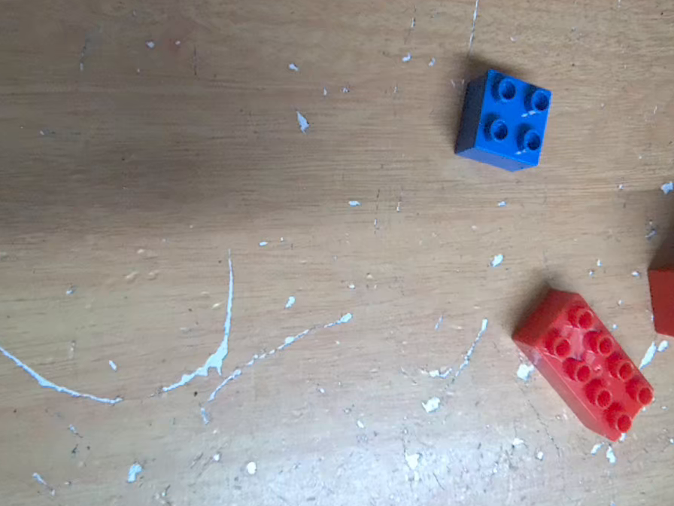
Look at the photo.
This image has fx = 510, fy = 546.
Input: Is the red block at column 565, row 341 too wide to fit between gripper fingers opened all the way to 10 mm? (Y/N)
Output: Y
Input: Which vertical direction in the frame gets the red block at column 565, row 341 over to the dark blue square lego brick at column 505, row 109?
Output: up
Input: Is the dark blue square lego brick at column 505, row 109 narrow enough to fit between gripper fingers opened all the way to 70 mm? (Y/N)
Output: Y
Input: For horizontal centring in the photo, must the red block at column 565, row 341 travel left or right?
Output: left
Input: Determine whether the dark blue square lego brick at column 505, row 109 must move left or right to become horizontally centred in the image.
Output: left
